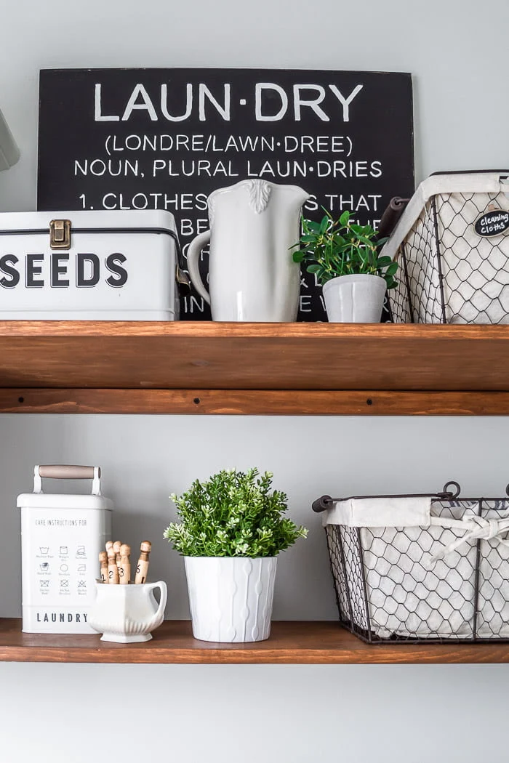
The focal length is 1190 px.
### What is the depth value of the white textured flower pot at pixel (230, 596), in centimetres?
168 cm

### What is the depth value of the spot at (118, 441), in centimetres?
197 cm

### What is the depth value of the white ceramic sugar bowl at pixel (127, 611), in centimetres?
168 cm

